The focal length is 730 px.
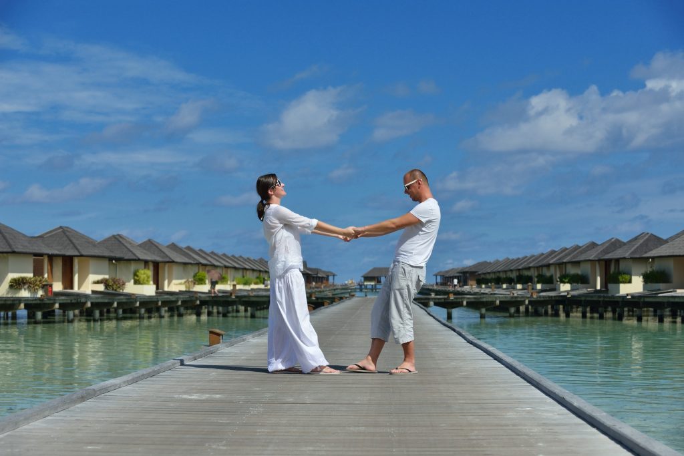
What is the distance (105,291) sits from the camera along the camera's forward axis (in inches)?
1567

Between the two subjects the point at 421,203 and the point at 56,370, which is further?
the point at 56,370

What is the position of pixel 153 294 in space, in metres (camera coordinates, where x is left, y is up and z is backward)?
(11.68, -4.09, -45.28)

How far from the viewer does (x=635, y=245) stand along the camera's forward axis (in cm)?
4225

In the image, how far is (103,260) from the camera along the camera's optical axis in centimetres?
4197

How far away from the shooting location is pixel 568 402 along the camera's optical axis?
5.31 m

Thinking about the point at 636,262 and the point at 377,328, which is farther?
the point at 636,262

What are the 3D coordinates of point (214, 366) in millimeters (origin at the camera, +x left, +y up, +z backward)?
(1360, -1485, -7816)

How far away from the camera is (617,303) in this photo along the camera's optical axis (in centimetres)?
3500

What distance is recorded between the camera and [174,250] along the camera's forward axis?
5628 centimetres

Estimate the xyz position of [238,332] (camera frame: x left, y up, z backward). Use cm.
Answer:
(413, -415, -2911)

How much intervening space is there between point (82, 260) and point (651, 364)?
104 feet

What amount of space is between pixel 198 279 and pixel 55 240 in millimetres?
20155

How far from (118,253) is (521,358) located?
30447 mm

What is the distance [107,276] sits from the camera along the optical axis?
42469mm

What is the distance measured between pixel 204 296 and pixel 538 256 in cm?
4320

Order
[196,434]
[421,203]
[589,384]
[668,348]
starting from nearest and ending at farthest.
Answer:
[196,434] → [421,203] → [589,384] → [668,348]

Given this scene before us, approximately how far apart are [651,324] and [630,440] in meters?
31.0

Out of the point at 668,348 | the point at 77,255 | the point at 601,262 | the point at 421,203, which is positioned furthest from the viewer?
the point at 601,262

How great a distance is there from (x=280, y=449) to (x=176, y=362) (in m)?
3.94

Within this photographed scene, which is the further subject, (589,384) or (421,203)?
(589,384)

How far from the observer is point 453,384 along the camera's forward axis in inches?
256

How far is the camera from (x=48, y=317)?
3547cm
